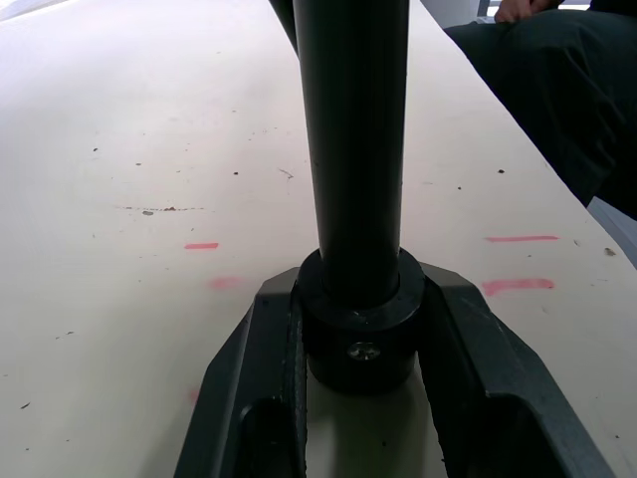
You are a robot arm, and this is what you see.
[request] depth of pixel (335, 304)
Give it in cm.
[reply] approximately 7.7 centimetres
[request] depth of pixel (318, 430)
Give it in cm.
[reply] approximately 8.8 centimetres
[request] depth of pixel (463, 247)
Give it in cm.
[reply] approximately 13.1 centimetres
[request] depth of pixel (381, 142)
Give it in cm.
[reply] approximately 6.1 centimetres
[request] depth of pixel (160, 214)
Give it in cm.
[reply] approximately 14.7 centimetres
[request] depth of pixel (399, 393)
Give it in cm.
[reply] approximately 9.2 centimetres
